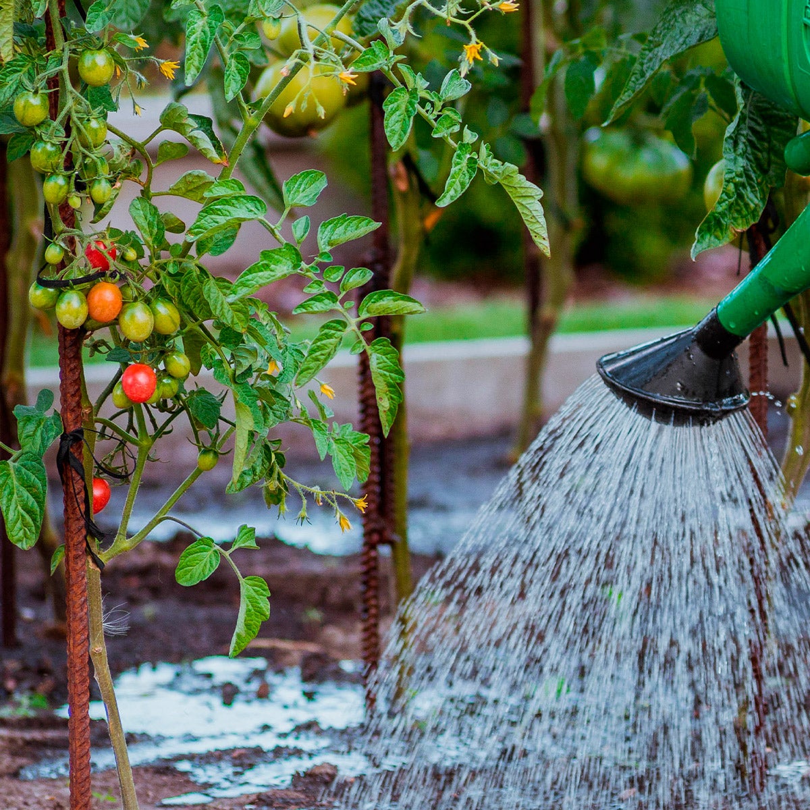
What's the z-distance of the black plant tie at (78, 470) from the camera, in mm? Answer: 1181 mm
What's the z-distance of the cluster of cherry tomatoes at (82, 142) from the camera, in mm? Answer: 1156 mm
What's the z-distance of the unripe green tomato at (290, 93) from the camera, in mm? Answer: 1526 mm
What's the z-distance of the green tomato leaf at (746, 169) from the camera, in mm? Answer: 1302 mm
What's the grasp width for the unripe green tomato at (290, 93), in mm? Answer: 91 mm
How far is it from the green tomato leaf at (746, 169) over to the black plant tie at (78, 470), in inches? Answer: 24.1 in
